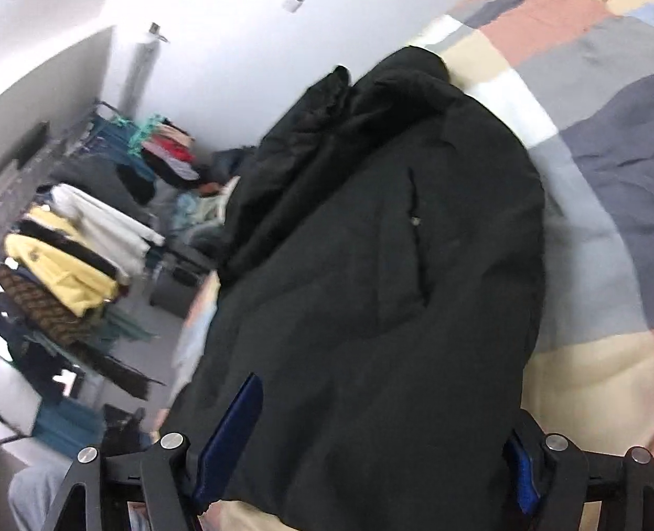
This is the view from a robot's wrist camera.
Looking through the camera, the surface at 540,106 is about 20.5 centimetres away.
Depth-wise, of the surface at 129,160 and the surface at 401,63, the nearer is the surface at 401,63.
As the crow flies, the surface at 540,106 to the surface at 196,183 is 234.3 centimetres.
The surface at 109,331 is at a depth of 161.2 centimetres.
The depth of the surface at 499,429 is 8.4 centimetres.
